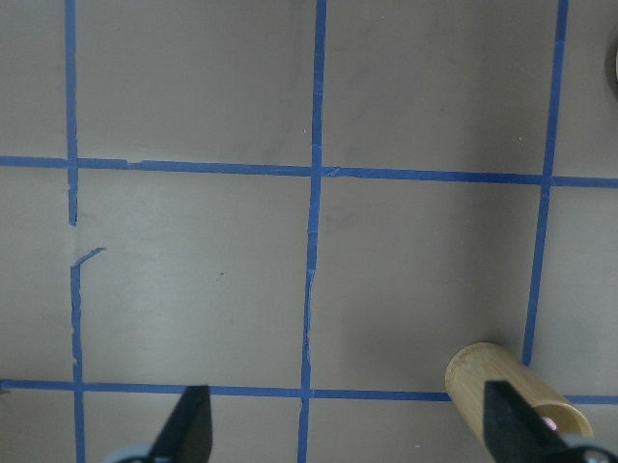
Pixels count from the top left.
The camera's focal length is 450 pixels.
camera depth of pixel x=162, y=155: 451 mm.
pixel x=516, y=150 camera depth: 455 mm.
depth to pixel x=457, y=156: 455 mm.
sensor-to-pixel x=561, y=344 distance: 484 mm.
est. distance pixel x=162, y=155 to pixel x=0, y=221: 183 mm.
Distance (pixel x=457, y=156, pixel x=536, y=371): 253 mm.
